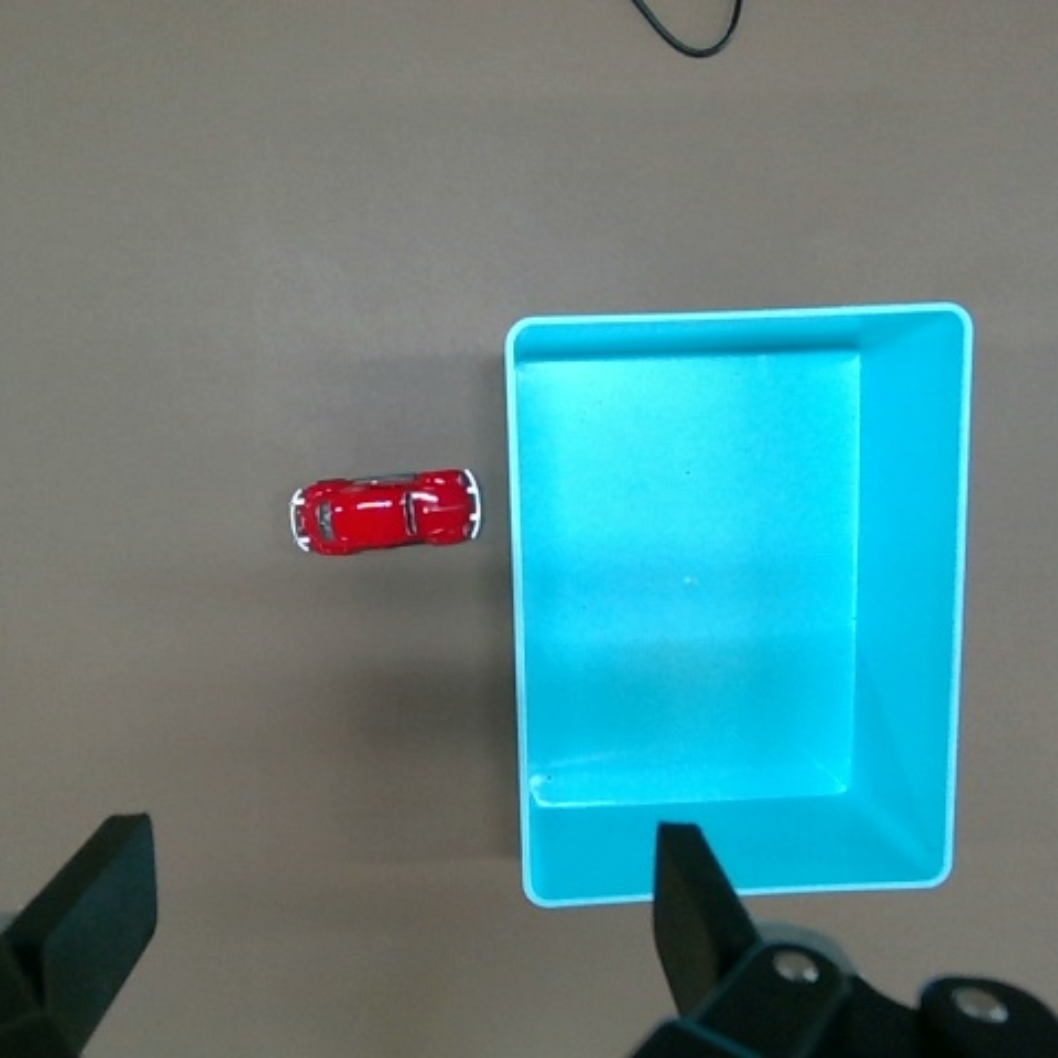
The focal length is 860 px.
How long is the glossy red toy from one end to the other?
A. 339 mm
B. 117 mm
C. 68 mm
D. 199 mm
B
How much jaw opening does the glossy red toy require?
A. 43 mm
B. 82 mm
A
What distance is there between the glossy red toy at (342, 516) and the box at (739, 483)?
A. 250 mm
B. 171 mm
A
